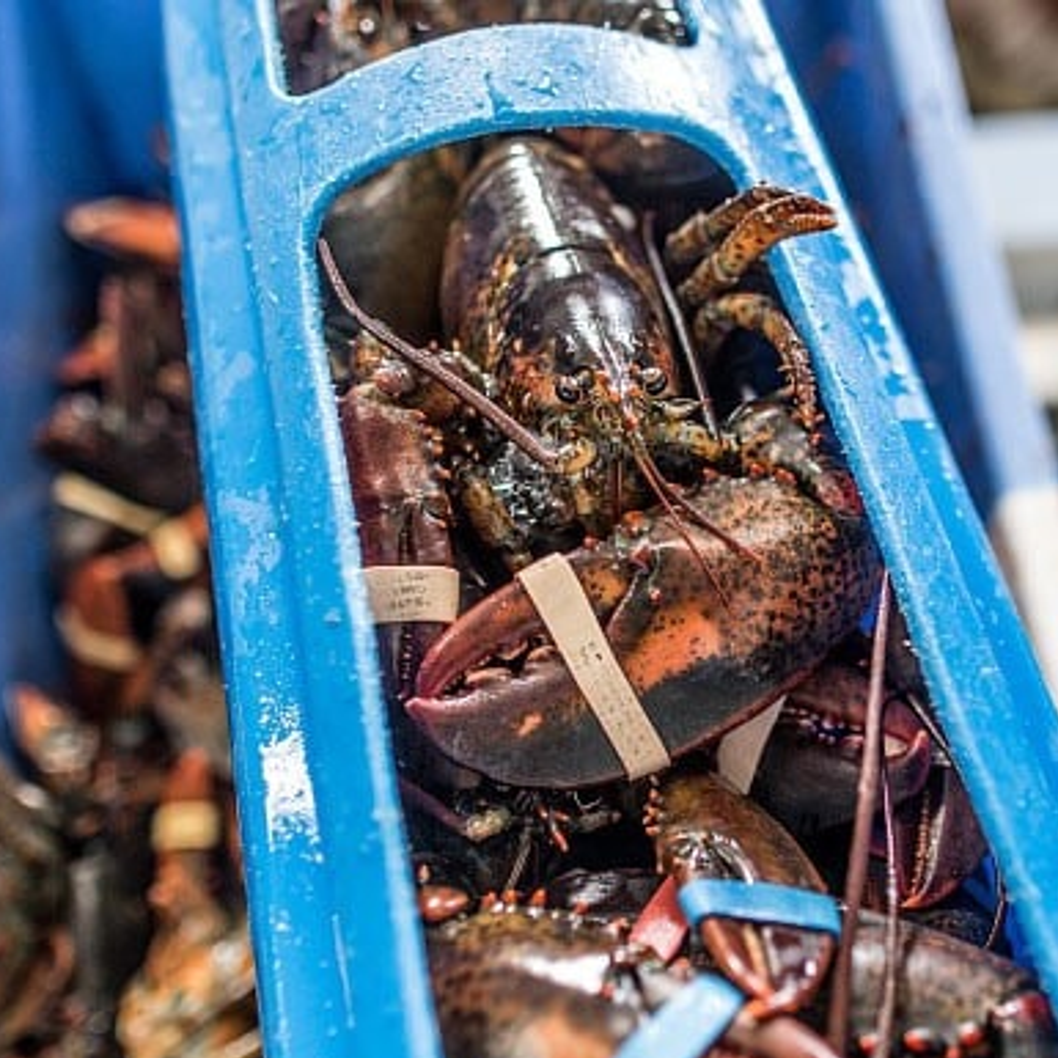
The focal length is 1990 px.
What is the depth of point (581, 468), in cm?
53.2
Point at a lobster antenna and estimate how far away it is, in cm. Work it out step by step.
Position in the image: (864, 820)
Edges: (836, 1040), (886, 572)
Size in pixels = √((886 - 836)² + (1040 - 572)²) = 471 px
Physical size ≈ 11.0 cm
Depth = focal length × physical size / size in pixels = 1990 × 11.0 / 471 = 46.5 cm
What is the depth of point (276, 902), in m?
0.480
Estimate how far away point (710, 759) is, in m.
0.533
